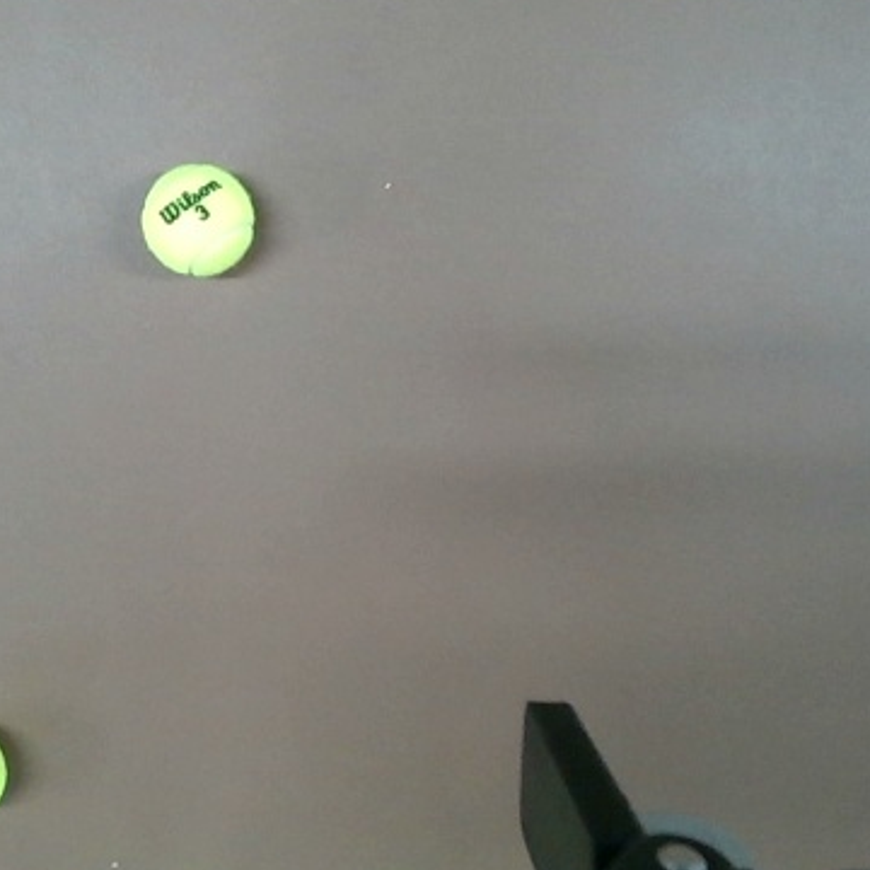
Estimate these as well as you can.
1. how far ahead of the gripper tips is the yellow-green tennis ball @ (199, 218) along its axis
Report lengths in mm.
404 mm
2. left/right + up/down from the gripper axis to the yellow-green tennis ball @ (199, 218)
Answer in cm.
5.4 cm left, then 13.4 cm up
